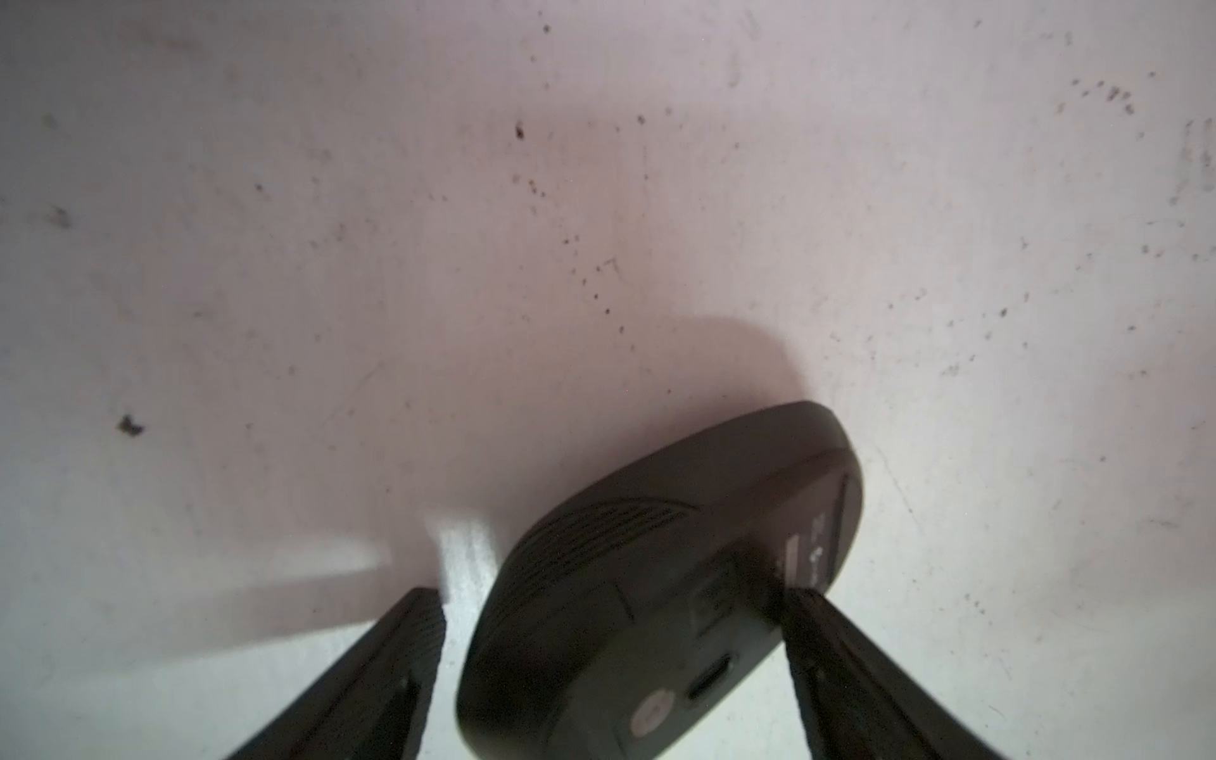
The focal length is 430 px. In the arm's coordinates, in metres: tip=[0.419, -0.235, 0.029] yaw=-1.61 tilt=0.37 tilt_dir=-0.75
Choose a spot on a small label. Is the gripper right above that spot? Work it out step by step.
Small label: at (812, 546)
Spot straight below the gripper: (610, 614)
Offset right in the image ≈ 0.041 m
Offset up in the image ≈ 0.016 m
Image right, in the arm's axes = (cos(yaw), sin(yaw)) = (cos(-1.61), sin(-1.61)) = (-0.039, -0.999)
Image up, in the arm's axes = (-sin(yaw), cos(yaw)) = (0.999, -0.039)
Move = offset right · image right + offset up · image up = 0.041 · (-0.039, -0.999) + 0.016 · (0.999, -0.039) = (0.014, -0.042) m
Target = tip + move = (0.419, -0.235) + (0.014, -0.042) = (0.433, -0.277) m
Length of the move = √(0.014² + (-0.042)²) = 0.044 m
Lined up (within 0.02 m)? 0.044 ≥ 0.02, so no
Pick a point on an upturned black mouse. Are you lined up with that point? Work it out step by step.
Upturned black mouse: at (659, 579)
Spot straight below the gripper: (610, 614)
Offset right in the image ≈ 0.004 m
Offset up in the image ≈ 0.020 m
Image right, in the arm's axes = (cos(yaw), sin(yaw)) = (cos(-1.61), sin(-1.61)) = (-0.039, -0.999)
Image up, in the arm's axes = (-sin(yaw), cos(yaw)) = (0.999, -0.039)
Move = offset right · image right + offset up · image up = 0.004 · (-0.039, -0.999) + 0.020 · (0.999, -0.039) = (0.020, -0.005) m
Target = tip + move = (0.419, -0.235) + (0.020, -0.005) = (0.439, -0.240) m
Length of the move = √(0.020² + (-0.005)²) = 0.021 m
Lined up (within 0.02 m)? 0.021 ≥ 0.02, so no
